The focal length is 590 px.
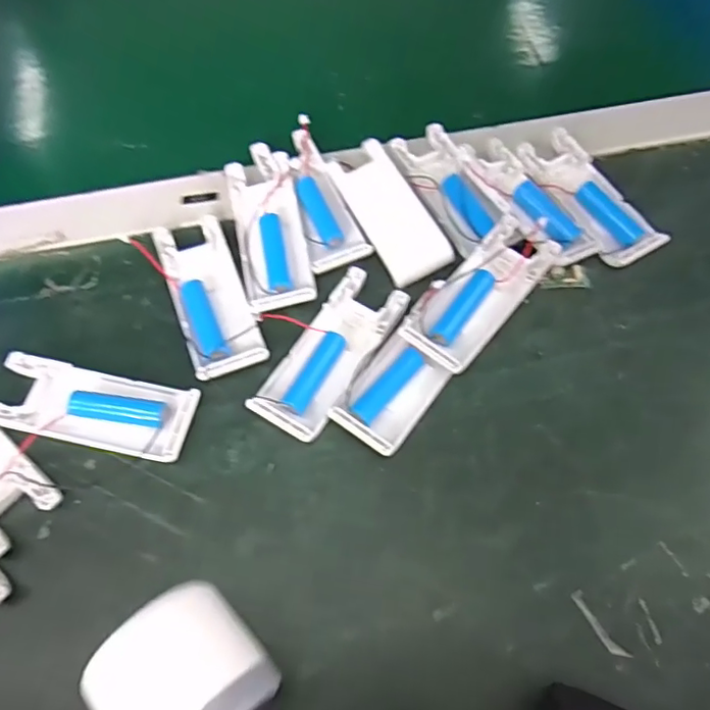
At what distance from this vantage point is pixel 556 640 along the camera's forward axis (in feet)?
0.882

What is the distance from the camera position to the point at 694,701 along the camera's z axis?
0.851ft

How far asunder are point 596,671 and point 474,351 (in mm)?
161

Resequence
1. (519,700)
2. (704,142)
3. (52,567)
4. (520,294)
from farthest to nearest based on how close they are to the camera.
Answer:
(704,142)
(520,294)
(52,567)
(519,700)

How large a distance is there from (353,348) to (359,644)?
15.2 centimetres

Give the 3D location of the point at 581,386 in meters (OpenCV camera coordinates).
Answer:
(0.128, 0.018, 0.331)

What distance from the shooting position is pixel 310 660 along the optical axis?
267 millimetres

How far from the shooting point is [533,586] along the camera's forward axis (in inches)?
11.12

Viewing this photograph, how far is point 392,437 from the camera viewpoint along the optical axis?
30.8 centimetres

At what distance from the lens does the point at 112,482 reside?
299 millimetres

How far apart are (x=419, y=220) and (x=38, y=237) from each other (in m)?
0.237

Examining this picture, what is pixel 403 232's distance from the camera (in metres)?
0.364

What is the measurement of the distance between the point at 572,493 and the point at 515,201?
0.600 feet

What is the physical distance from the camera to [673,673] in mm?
264

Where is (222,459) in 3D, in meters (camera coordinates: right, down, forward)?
(-0.069, 0.054, 0.306)

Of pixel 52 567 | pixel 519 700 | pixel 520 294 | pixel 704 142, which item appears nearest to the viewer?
pixel 519 700

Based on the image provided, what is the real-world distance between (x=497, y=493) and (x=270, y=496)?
116 millimetres

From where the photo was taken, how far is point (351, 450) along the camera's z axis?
1.013ft

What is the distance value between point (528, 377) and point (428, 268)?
8.7 cm

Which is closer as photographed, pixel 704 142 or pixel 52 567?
pixel 52 567

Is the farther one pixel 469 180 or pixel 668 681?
pixel 469 180

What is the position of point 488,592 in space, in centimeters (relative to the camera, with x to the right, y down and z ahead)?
(6.3, 11.2, 27.9)
